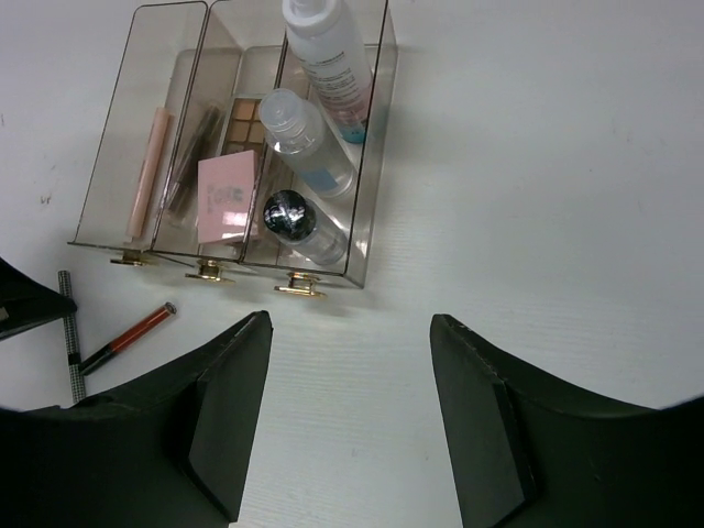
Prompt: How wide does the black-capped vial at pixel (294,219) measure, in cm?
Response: 3.4

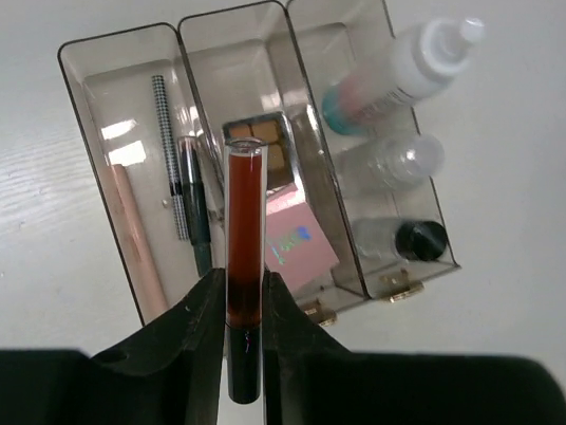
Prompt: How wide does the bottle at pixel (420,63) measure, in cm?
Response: 3.7

